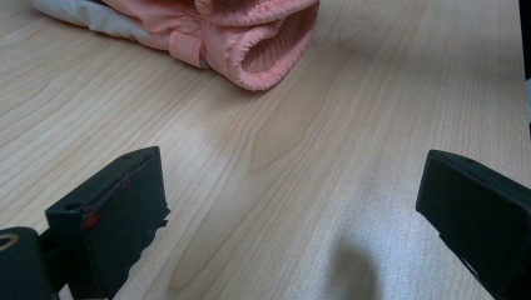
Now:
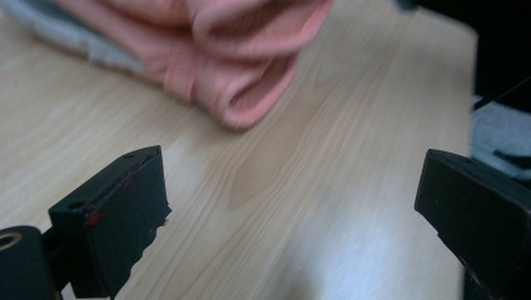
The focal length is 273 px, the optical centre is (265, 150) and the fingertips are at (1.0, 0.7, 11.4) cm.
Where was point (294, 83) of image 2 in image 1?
[317, 37]
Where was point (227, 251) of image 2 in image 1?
[250, 220]
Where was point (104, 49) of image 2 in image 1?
[104, 15]
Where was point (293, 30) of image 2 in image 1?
out of view
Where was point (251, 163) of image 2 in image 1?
[272, 124]
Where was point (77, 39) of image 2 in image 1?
[75, 6]
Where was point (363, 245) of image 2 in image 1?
[412, 211]
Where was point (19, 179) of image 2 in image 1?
[15, 149]
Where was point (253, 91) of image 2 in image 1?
[270, 50]
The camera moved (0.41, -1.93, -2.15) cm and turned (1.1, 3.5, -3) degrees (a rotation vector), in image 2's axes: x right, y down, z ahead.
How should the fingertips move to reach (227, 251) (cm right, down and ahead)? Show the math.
In image 1: (250, 220)
Lens distortion: small
With the camera's turn undone = (250, 220) rotated by (-1.1, -3.5, 3) degrees = (229, 225)
Disparity in y = 225 - 251 = -26 px
Pixels from centre = 225 - 150 = 75 px
Depth = (focal length * move down - pixels from centre * move ahead) / disparity = (273 * (-1.93) - 75 * (-2.15)) / (-26) = (-526.89 - (-161.25)) / (-26) = -365.64 / (-26) = 14.1 cm
Right of the camera = (x - centre x) * depth / focal length = (227 - 265) * 14.1 / 273 = -2.0 cm
Down from the camera = (y - centre y) * depth / focal length = (251 - 150) * 14.1 / 273 = 5.2 cm
Offset = (right, down, depth) - fingertips = (-2.0, 5.2, 14.1) - (1.0, 0.7, 11.4) = (-3.0, 4.5, 2.7) cm
Between the fingers? no
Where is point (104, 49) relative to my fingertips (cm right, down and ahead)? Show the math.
In image 1: (104, 15)
Lens distortion: small
With the camera's turn undone = (104, 15) rotated by (-1.1, -3.5, 3) degrees = (90, 8)
Disparity in y = 8 - 49 = -41 px
Pixels from centre = 8 - 150 = -142 px
Depth = (focal length * move down - pixels from centre * move ahead) / disparity = (273 * (-1.93) - (-142) * (-2.15)) / (-41) = (-526.89 - 305.3) / (-41) = -832.19 / (-41) = 20.3 cm
Right of the camera ~ -12.1 cm
Down from the camera ~ -7.6 cm
Offset = (right, down, depth) - fingertips = (-12.1, -7.6, 20.3) - (1.0, 0.7, 11.4) = (-13.1, -8.3, 8.9) cm
Between the fingers? no
